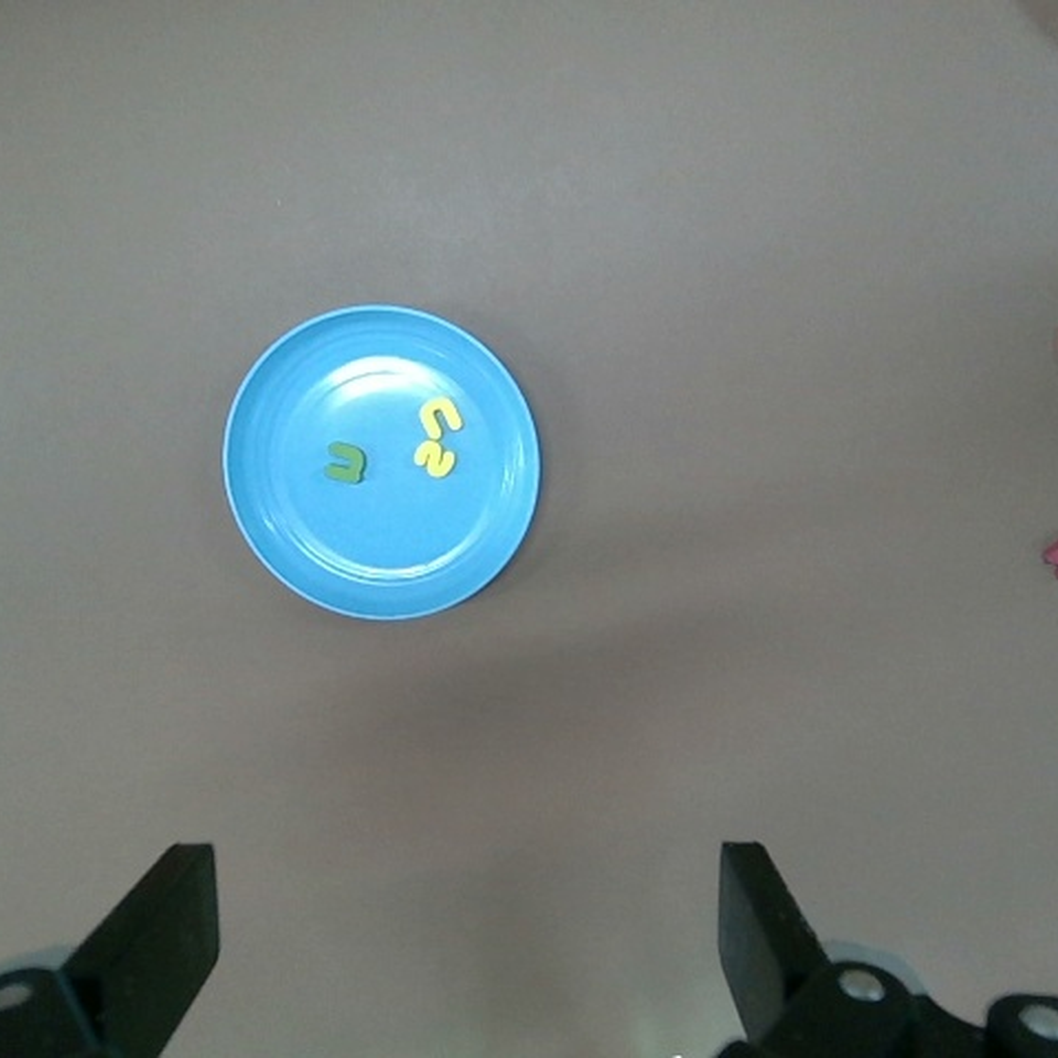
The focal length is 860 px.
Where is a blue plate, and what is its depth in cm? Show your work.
Position in the image: (287, 530)
Opposite edges: (223, 463), (541, 463)
Size in the image = 541 - 223 = 318 px
Actual size ≈ 19.8 cm
Depth = focal length × actual size / size in the image = 860 × 19.8 / 318 = 53.5 cm
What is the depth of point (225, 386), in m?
0.546
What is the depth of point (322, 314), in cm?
51.4
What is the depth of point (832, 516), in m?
0.570
